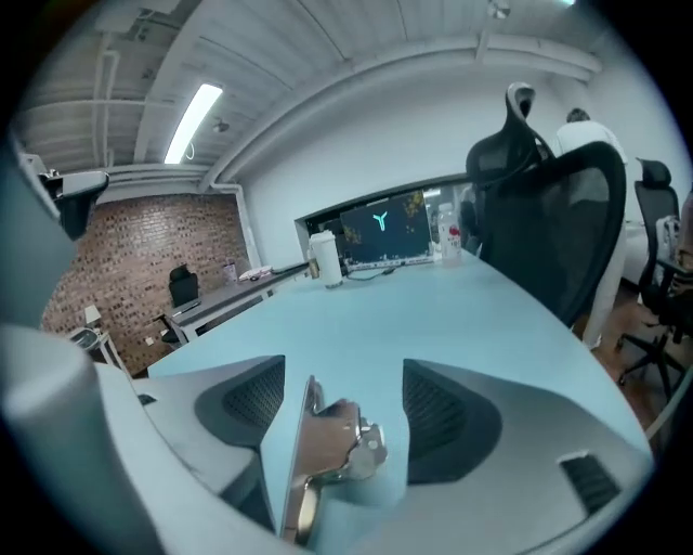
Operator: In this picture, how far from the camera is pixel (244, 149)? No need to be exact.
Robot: I'd estimate 5 feet.
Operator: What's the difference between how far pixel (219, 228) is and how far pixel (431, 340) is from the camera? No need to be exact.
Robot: About 6 feet.
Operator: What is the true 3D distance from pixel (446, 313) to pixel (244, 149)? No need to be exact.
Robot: It comes to 9 feet.
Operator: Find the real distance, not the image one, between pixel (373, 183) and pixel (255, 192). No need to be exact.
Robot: ~6 feet
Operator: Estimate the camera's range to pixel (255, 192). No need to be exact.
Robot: Its depth is about 7 feet.
